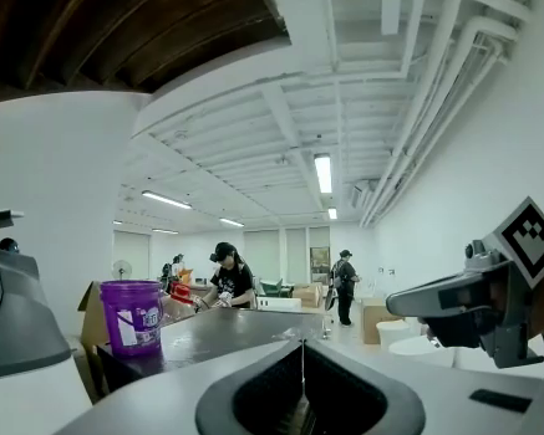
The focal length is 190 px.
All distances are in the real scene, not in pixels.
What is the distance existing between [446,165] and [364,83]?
3.896ft

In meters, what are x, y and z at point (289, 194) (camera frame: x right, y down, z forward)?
(0.392, -0.535, 4.350)

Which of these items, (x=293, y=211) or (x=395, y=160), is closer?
(x=395, y=160)

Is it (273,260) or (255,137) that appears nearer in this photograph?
(255,137)

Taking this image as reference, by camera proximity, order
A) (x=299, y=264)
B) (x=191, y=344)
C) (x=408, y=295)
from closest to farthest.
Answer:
(x=408, y=295) < (x=191, y=344) < (x=299, y=264)

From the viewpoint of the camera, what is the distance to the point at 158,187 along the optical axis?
371.9cm

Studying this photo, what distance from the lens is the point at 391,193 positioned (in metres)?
3.32

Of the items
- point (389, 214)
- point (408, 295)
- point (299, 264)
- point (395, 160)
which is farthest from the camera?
point (299, 264)

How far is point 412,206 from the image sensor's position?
2.50 metres

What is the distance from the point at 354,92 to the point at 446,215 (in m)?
1.60

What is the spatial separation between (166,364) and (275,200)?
4492 mm

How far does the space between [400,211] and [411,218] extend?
0.62 meters

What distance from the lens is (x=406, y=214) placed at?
2.79 metres

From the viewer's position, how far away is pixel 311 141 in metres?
2.45

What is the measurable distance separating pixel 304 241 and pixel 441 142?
4.06 m

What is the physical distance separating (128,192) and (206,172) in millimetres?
1952

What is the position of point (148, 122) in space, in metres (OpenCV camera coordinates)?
(-1.198, -0.949, 1.662)

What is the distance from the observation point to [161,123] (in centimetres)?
170.8

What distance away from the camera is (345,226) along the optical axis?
16.545 ft

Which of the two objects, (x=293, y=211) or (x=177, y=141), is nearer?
(x=177, y=141)

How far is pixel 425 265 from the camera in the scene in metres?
2.02

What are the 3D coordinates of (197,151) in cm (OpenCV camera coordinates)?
(-107.3, -96.8, 267.5)

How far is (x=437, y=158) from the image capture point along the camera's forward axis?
1676 mm
